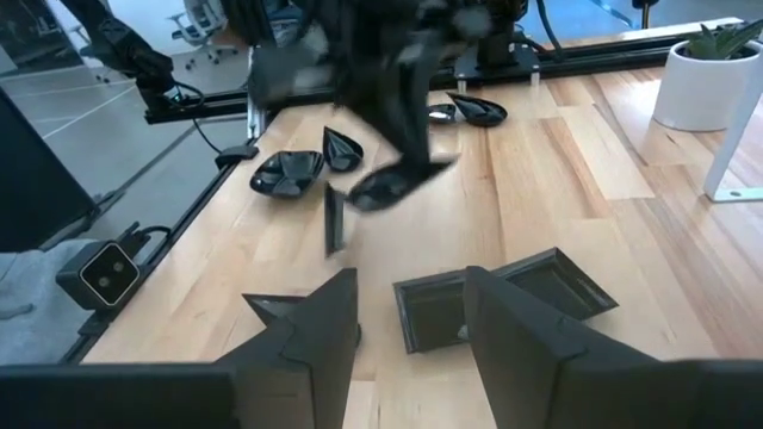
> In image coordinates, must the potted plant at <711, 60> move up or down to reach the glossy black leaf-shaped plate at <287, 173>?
Down.
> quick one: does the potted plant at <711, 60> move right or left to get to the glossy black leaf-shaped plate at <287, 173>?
Left.
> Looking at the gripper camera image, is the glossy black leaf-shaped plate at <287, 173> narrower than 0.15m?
Yes.
